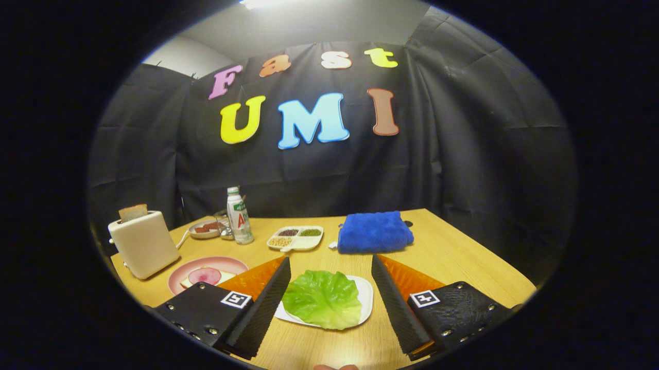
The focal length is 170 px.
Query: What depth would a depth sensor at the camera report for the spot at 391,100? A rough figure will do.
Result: Around 80 centimetres.
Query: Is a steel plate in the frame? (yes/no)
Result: No.
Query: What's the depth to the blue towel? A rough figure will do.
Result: Around 40 centimetres.
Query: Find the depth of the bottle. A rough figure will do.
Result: Around 46 centimetres.
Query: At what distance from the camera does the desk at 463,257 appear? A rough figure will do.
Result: Around 28 centimetres.
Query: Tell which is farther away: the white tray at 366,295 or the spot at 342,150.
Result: The spot at 342,150.
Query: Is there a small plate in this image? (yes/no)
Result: Yes.
